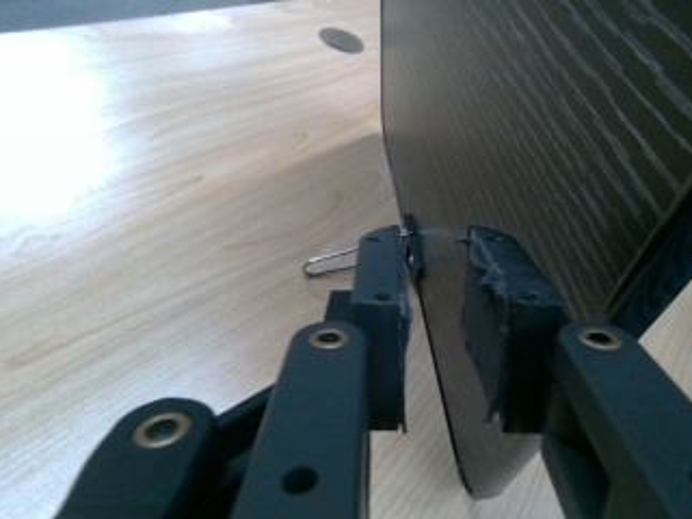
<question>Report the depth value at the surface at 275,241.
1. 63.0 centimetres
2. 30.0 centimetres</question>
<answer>2</answer>
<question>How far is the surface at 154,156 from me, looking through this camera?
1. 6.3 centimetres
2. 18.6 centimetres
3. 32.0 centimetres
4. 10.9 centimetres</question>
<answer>3</answer>
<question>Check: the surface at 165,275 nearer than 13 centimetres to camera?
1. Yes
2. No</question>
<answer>2</answer>
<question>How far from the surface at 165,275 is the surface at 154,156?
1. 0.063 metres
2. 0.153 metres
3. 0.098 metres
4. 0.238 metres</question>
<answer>3</answer>
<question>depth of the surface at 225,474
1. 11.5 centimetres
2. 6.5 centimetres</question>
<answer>2</answer>
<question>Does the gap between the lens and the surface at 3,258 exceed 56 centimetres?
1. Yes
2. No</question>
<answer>2</answer>
